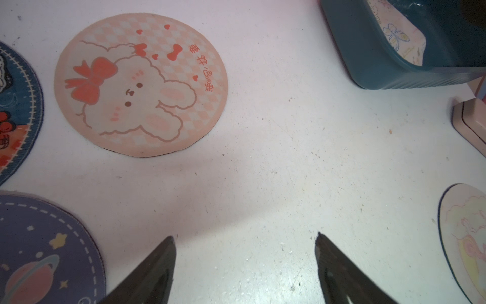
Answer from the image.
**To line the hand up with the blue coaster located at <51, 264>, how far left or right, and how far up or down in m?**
Move 0.154 m to the left and 0.050 m down to align with the blue coaster located at <51, 264>.

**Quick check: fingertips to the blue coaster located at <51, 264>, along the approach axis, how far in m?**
0.020 m forward.

